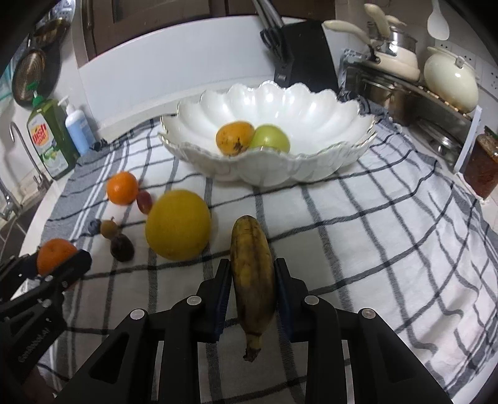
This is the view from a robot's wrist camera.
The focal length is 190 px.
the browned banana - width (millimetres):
22
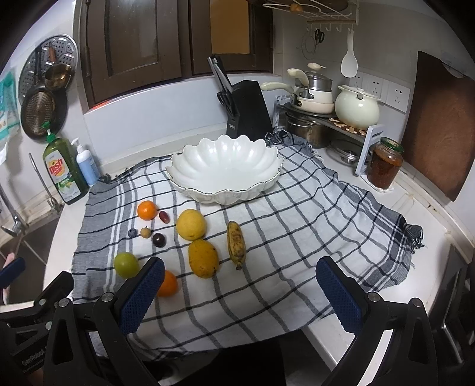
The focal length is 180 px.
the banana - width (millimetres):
30
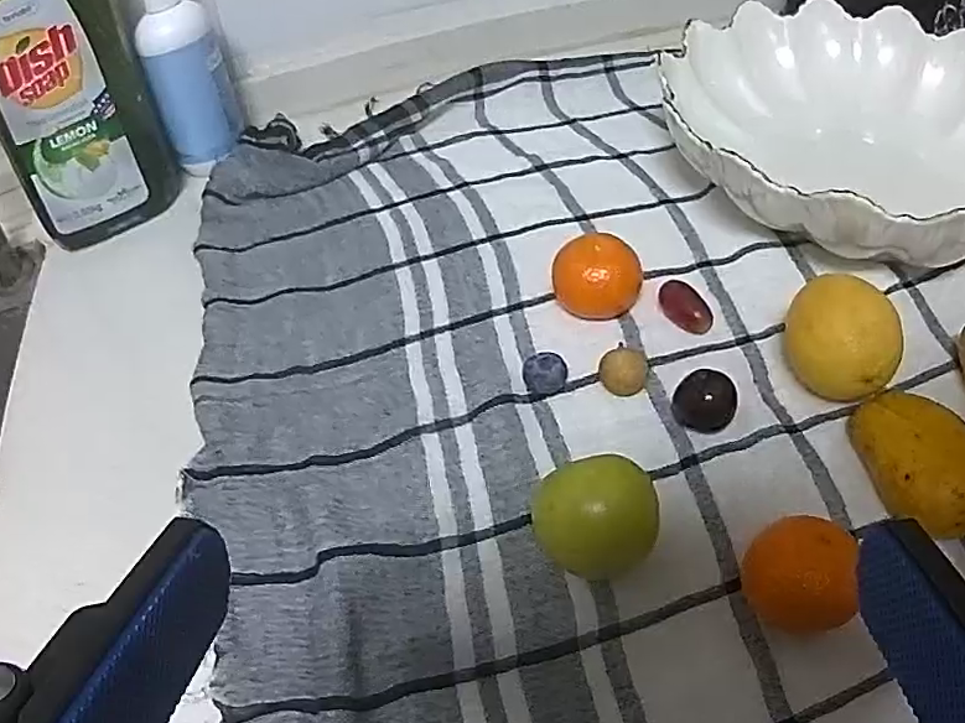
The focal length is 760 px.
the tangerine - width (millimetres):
46
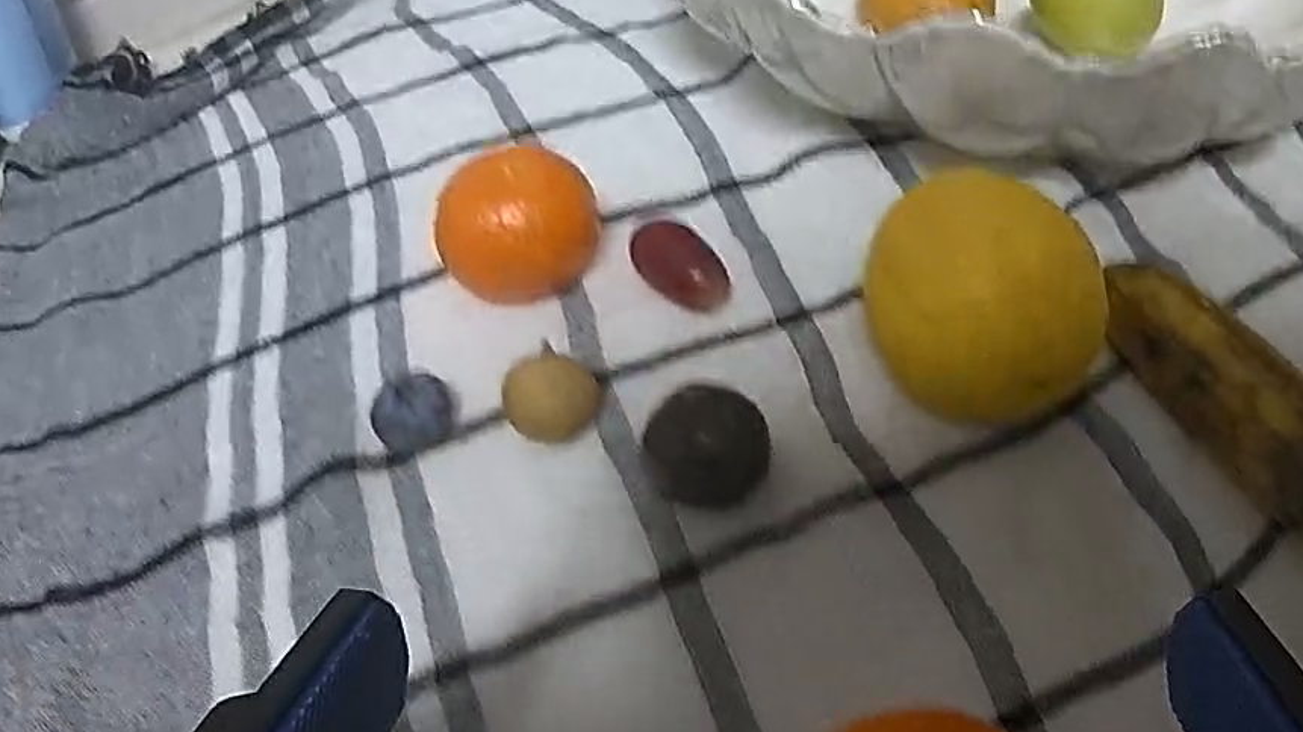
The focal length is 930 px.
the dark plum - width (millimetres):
27
